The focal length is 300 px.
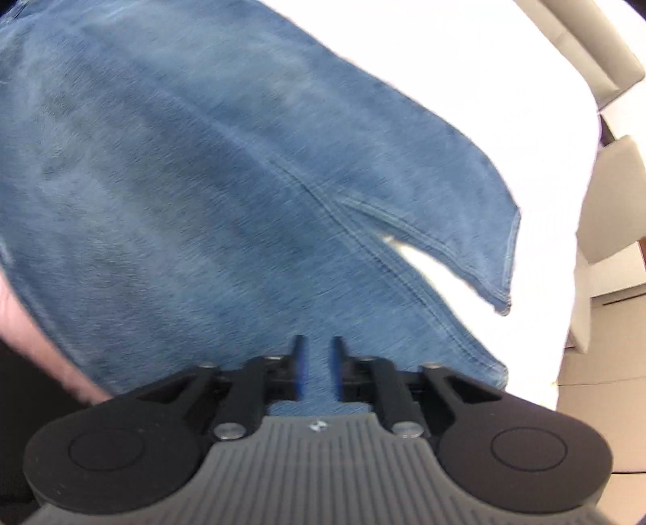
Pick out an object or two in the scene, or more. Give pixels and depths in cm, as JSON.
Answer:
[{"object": "bedsheet", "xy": [484, 80], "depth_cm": 43.3}, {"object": "jeans", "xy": [201, 181], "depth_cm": 21.1}]

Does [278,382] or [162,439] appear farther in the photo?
[278,382]

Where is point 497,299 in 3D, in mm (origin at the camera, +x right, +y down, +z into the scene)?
(214, 34, 324)

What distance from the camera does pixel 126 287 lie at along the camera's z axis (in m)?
0.173

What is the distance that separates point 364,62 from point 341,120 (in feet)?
0.432

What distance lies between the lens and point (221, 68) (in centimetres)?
24.5

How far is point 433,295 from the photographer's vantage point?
0.893 ft

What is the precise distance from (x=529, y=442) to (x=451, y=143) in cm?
37.1

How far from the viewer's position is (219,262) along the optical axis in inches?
8.15

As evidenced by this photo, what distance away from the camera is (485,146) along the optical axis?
36.6 centimetres

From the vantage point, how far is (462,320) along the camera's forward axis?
28.9cm

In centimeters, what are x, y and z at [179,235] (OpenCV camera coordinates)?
(-10.3, -2.6, 19.8)

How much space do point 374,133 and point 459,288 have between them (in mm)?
188

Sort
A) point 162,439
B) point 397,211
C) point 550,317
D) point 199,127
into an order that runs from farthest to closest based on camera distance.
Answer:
point 550,317
point 397,211
point 199,127
point 162,439

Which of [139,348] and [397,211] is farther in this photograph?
[397,211]

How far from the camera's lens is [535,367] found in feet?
1.120

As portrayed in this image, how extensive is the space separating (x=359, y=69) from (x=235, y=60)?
0.152 m

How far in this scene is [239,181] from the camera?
222 millimetres
